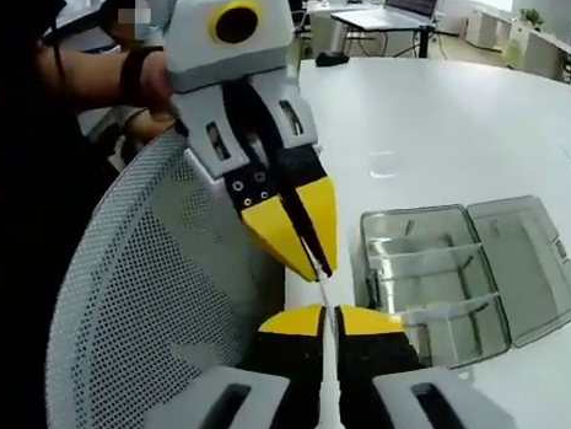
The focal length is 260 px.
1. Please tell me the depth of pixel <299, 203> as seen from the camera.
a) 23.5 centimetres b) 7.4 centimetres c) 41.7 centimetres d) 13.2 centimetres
d
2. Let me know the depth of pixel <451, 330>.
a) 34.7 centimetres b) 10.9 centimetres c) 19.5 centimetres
c
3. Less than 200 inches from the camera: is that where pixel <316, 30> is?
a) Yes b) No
a
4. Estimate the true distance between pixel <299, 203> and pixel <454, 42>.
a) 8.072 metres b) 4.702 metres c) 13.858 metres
b
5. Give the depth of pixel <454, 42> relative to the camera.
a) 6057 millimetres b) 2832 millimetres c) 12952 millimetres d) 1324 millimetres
b
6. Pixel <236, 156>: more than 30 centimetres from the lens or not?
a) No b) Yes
a
